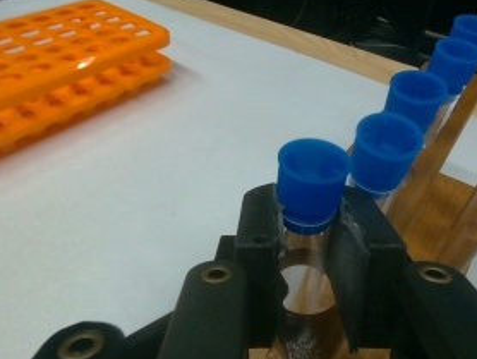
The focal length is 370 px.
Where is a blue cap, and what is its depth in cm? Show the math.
Location: (417, 90)
Edges: (391, 82), (437, 109)
Apparent size = √((437 - 391)² + (109 - 82)²) = 53 px
Actual size ≈ 1.3 cm
Depth = focal length · actual size / apparent size = 370 · 1.3 / 53 = 9.1 cm
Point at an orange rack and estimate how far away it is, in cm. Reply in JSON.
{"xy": [6, 79], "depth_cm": 26.5}
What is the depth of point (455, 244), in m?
0.143
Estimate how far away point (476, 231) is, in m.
0.137
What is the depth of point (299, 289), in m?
0.093
